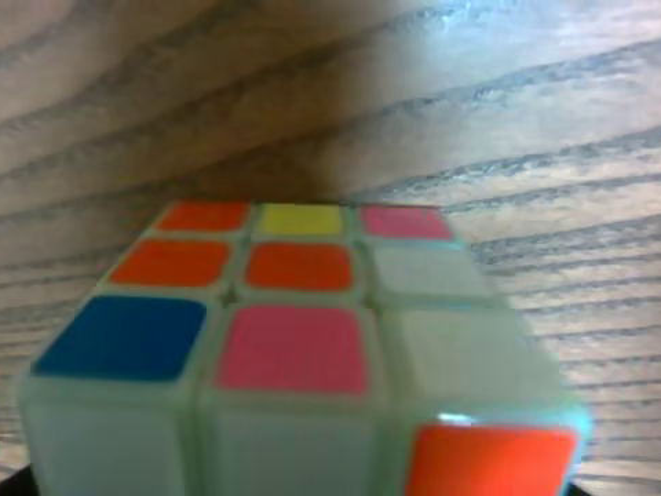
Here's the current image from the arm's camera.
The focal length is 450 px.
Find the distance between the colour cube @ (309, 346) and the camera. Answer in a sentence.
Answer: The estimated depth of the colour cube @ (309, 346) from the camera is 0.052 m.
Find the distance between the spot at pixel (636, 112) and the camera. Answer in a sentence.
Answer: The estimated depth of the spot at pixel (636, 112) from the camera is 0.085 m.
Find the distance between the spot at pixel (423, 262) and the camera. Answer in a sentence.
Answer: The estimated depth of the spot at pixel (423, 262) from the camera is 0.073 m.
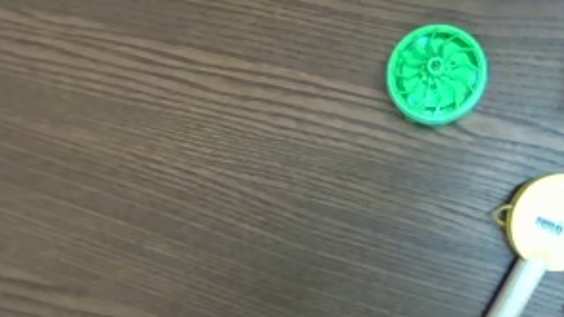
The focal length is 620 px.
Find the distance between the round green toy @ (436, 77) and the camera. Answer in a sentence.
Answer: The estimated depth of the round green toy @ (436, 77) from the camera is 0.326 m.
Find the distance between the handle @ (511, 306) and the camera. Answer in a sentence.
Answer: The estimated depth of the handle @ (511, 306) from the camera is 0.310 m.
Find the distance between the spot at pixel (4, 262) and the camera. Answer in a sentence.
Answer: The estimated depth of the spot at pixel (4, 262) from the camera is 0.399 m.
